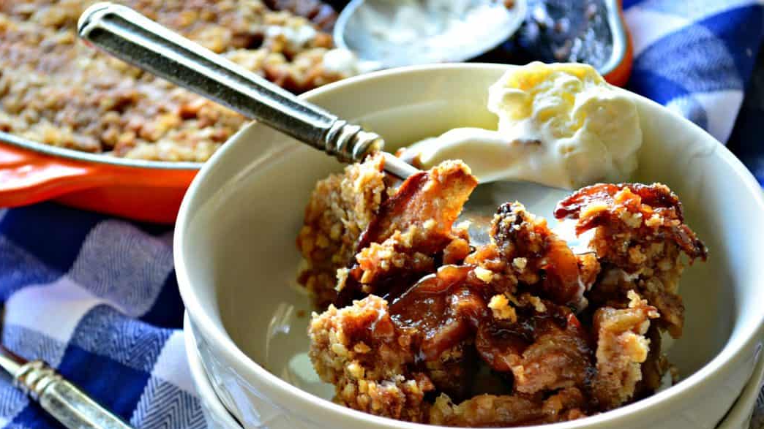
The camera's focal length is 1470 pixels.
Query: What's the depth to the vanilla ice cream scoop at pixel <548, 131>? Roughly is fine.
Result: About 42 cm.
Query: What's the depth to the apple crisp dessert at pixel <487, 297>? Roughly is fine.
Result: About 38 cm.
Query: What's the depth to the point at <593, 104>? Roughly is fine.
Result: About 41 cm.
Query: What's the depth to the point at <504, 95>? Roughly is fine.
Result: About 42 cm.
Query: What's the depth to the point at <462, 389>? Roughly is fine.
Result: About 38 cm.
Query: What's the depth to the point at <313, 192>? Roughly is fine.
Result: About 44 cm.
